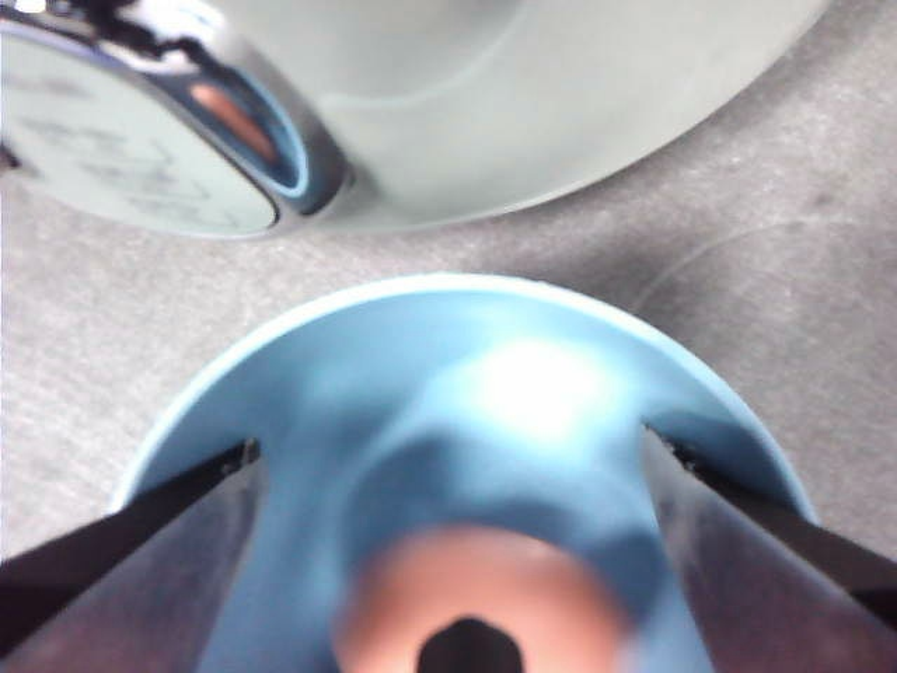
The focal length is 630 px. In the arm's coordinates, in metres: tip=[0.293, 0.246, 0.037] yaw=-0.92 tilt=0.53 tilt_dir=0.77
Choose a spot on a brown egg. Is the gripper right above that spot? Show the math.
Brown egg: at (477, 604)
Where the gripper would land: (461, 455)
Gap right in the image ≈ 0.004 m
Gap up in the image ≈ -0.027 m
Image right, in the arm's axes = (cos(yaw), sin(yaw)) = (cos(-0.92), sin(-0.92)) = (0.606, -0.796)
Image up, in the arm's axes = (-sin(yaw), cos(yaw)) = (0.796, 0.606)
Move = gap right * image right + gap up * image up = 0.004 * (0.606, -0.796) + (-0.027) * (0.796, 0.606) = (-0.019, -0.020) m
New position = tip + move = (0.293, 0.246) + (-0.019, -0.020) = (0.274, 0.226) m
Distance to move = sqrt((-0.019)^2 + (-0.020)^2) = 0.028 m
Lined up (within 0.02 m)? 0.028 >= 0.02, so no
